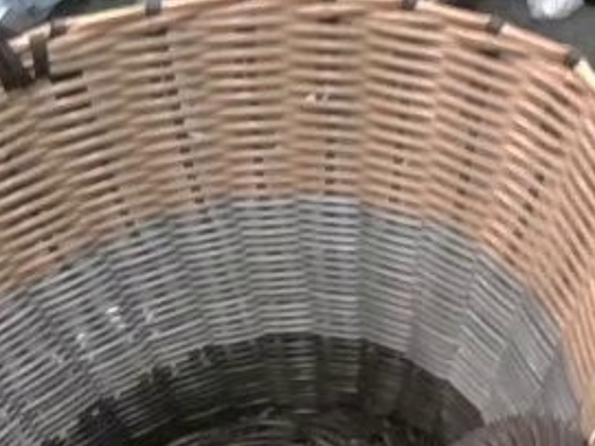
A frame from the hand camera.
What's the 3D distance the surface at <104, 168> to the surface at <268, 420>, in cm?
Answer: about 19.4 centimetres
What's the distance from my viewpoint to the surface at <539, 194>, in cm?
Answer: about 40.8 centimetres
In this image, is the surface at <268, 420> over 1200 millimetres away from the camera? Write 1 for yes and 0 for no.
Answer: 0
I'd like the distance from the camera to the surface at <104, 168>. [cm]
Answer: about 44.3 centimetres
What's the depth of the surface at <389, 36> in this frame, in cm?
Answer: about 40.1 centimetres
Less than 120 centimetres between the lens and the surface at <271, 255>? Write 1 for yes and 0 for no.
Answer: 1
